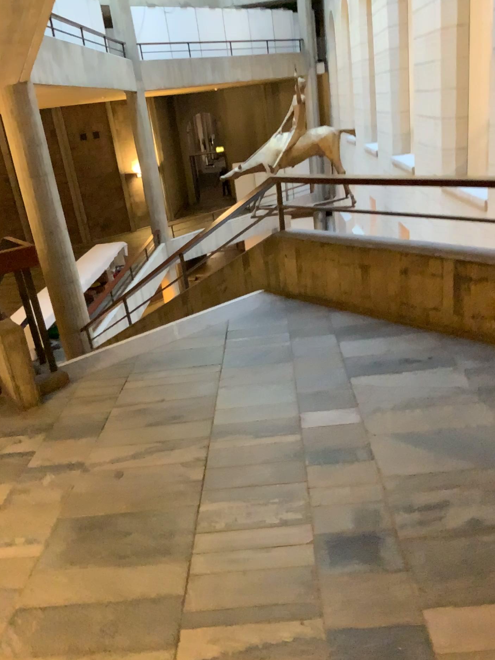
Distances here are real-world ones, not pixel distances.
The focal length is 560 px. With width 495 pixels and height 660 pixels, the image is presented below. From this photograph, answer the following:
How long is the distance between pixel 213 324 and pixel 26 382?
1444mm

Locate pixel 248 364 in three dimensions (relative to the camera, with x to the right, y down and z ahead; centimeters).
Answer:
(0, 21, 352)

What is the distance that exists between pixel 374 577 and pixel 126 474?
123cm

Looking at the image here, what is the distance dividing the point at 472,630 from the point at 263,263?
139 inches

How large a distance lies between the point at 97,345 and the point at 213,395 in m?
1.30

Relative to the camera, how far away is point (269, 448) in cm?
265

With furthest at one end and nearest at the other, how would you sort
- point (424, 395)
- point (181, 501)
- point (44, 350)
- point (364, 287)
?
point (364, 287)
point (44, 350)
point (424, 395)
point (181, 501)

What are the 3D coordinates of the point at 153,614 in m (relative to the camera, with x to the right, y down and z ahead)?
(-0.31, 0.93, 1.86)

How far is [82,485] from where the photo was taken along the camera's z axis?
2566 millimetres

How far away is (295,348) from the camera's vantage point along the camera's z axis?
3.64 meters

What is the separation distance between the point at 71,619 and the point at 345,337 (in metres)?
2.38

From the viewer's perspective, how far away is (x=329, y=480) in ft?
7.79

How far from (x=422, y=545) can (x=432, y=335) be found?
6.05 feet

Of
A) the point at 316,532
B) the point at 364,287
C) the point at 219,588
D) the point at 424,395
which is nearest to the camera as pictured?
the point at 219,588

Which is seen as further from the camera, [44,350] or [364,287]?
[364,287]

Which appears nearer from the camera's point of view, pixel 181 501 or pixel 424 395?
pixel 181 501

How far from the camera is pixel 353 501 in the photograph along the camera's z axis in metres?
2.23

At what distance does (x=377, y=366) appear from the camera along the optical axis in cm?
324

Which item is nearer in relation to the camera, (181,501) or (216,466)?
(181,501)

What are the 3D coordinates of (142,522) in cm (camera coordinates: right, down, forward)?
(-42, 77, 228)

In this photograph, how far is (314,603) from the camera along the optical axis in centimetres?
181

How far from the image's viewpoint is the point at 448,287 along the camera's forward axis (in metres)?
3.51

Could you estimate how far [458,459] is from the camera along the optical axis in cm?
239
